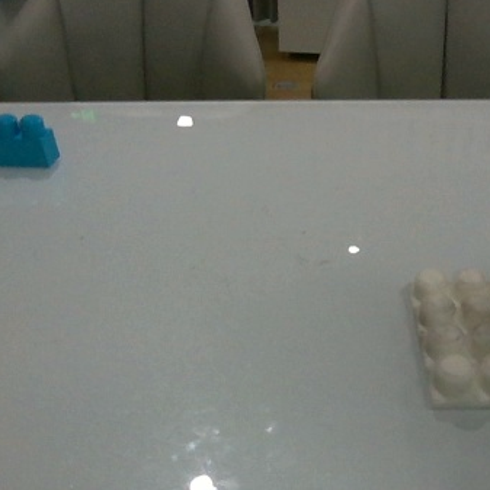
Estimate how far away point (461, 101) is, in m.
1.047
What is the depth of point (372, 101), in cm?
91.7
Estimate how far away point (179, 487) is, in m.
0.348
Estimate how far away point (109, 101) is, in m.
0.958
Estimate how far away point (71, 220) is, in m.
0.639
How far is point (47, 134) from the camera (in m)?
0.651
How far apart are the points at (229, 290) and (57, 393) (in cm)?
15.8
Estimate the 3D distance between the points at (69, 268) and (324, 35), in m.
0.624
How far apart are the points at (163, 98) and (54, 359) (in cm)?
62.9
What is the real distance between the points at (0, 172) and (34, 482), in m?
0.423
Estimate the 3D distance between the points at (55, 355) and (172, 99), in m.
0.629
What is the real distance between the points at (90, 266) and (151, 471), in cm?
24.2
